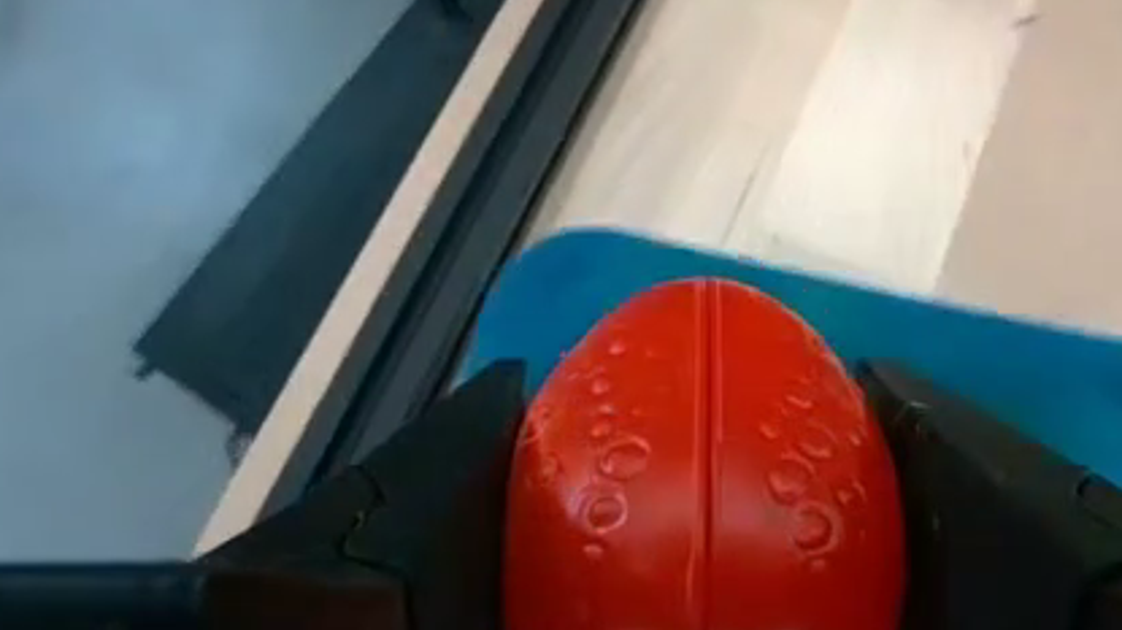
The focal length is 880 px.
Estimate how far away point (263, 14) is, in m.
1.259
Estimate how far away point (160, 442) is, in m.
1.065
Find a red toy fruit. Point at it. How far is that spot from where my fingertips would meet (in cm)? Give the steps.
Where the fingertips would meet: at (697, 400), depth ≈ 11.0 cm
Red toy fruit: at (706, 574), depth ≈ 7.2 cm
Forward = object depth - fingertip depth = 7.2 - 11.0 = -3.8 cm
Right of the fingertips ≈ -0.3 cm
Down from the fingertips ≈ 0.8 cm
Distance = sqrt(forward^2 + right^2 + down^2) = sqrt((-3.8)^2 + (-0.3)^2 + 0.8^2) = 3.9 cm
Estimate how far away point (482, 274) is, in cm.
20.9
